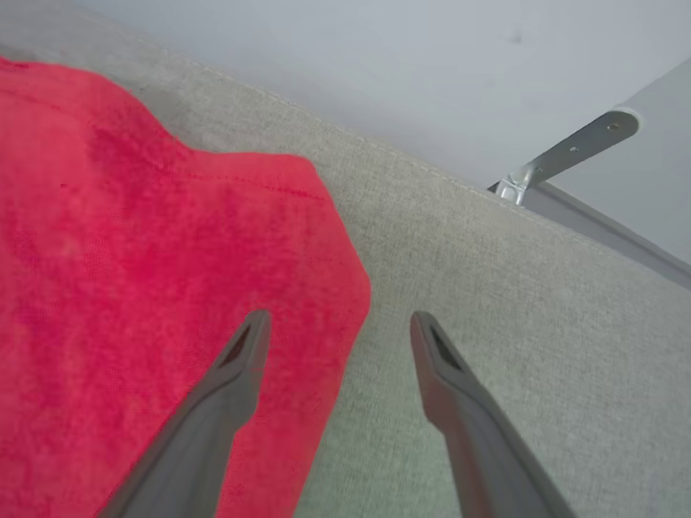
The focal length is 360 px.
range to the point at column 407, row 498 - 168 mm
range to the point at column 26, row 288 - 149 mm
range to the point at column 584, row 339 - 216 mm
range to the point at column 635, row 492 - 206 mm
range to the point at column 376, row 367 - 179 mm
range to the point at column 62, row 211 - 156 mm
depth at the point at column 317, row 488 - 160 mm
real distance the point at column 635, row 492 to the point at column 407, row 498 - 148 mm
